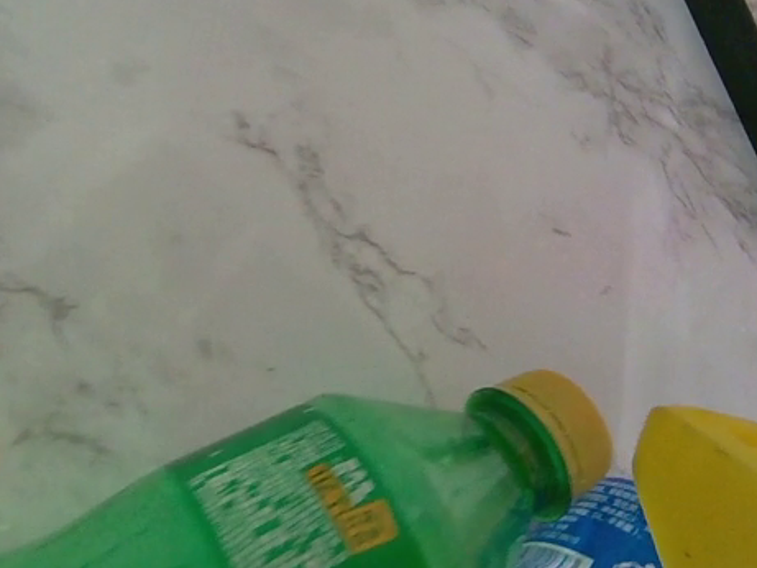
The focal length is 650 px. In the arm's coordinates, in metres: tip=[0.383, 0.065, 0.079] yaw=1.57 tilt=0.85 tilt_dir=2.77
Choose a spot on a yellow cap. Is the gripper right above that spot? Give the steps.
Yellow cap: pixel (567, 434)
Spot straight below the gripper: (259, 430)
Offset right in the picture ~ 0.069 m
Offset up in the picture ~ -0.001 m
Picture right, in the arm's axes = (cos(yaw), sin(yaw)) = (cos(1.57), sin(1.57)) = (0.001, 1.000)
Picture up, in the arm's axes = (-sin(yaw), cos(yaw)) = (-1.000, 0.001)
Move = offset right * picture right + offset up * picture up = 0.069 * (0.001, 1.000) + (-0.001) * (-1.000, 0.001) = (0.001, 0.069) m
Goal = tip + move = (0.383, 0.065) + (0.001, 0.069) = (0.384, 0.134) m
Distance to move = sqrt(0.001**2 + 0.069**2) = 0.069 m
Lined up (within 0.02 m)? 0.069 >= 0.02, so no
